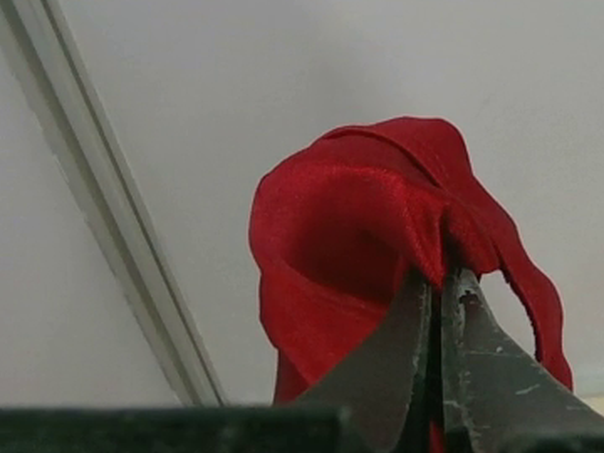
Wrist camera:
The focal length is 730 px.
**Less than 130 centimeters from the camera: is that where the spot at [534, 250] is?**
yes

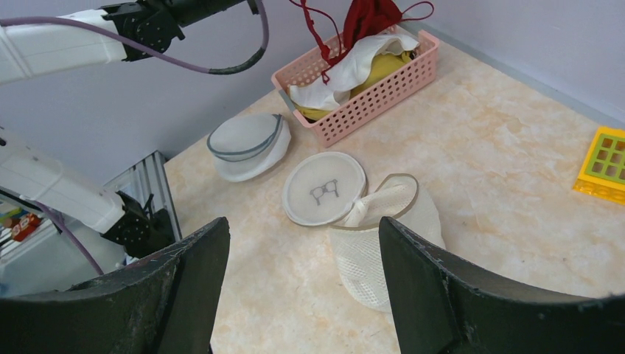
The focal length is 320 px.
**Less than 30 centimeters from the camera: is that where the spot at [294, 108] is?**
no

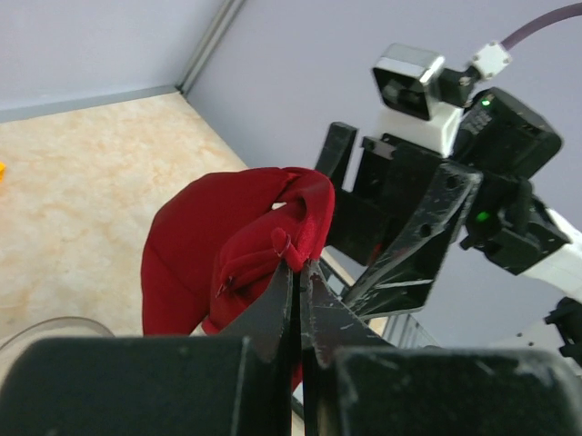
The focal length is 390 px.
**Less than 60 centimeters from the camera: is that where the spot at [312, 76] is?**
no

